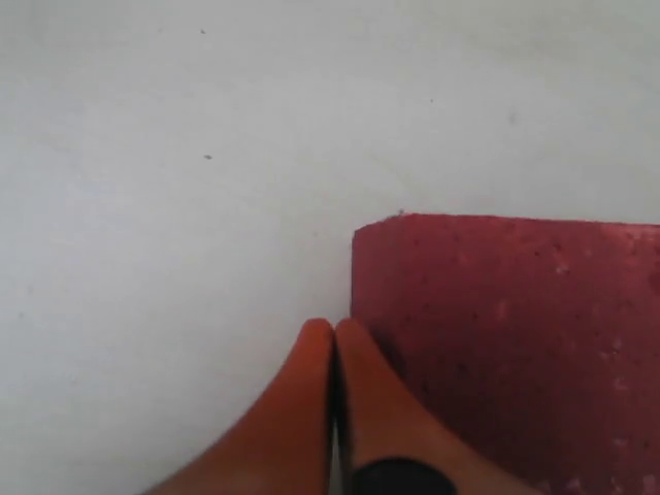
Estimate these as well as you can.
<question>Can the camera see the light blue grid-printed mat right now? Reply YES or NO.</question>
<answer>NO</answer>
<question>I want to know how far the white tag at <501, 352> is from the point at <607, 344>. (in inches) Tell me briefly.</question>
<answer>I don't see a white tag.</answer>
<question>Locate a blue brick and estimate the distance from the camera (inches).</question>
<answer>I'd need a view that shows the blue brick, and this one doesn't.</answer>
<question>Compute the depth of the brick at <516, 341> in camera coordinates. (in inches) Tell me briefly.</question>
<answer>Roughly 4.0 inches from the viewpoint.</answer>
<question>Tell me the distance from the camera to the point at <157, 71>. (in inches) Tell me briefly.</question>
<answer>5.7 inches.</answer>
